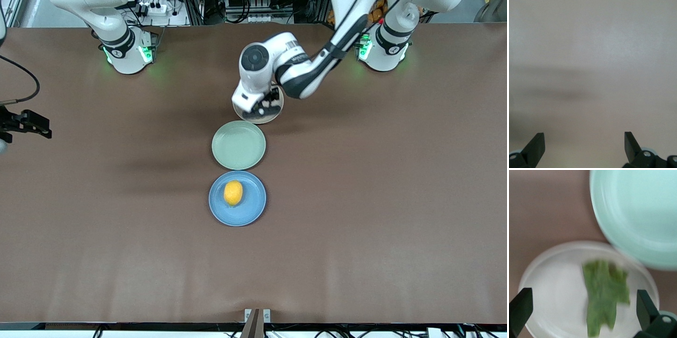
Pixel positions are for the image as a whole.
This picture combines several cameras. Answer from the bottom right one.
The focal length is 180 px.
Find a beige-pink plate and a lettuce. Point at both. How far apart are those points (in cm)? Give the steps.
Beige-pink plate: pixel (554, 303), depth ~ 27.5 cm
Lettuce: pixel (605, 295), depth ~ 25.8 cm
Offset across the image ~ 8.0 cm
Depth offset = 27.5 - 25.8 = 1.7 cm
Straight-line distance = sqrt(offset across the image**2 + depth offset**2) = sqrt(8.0**2 + 1.7**2) = 8.2 cm
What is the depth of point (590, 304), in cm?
27.0
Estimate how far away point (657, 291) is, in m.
0.26
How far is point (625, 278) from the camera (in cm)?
25.2
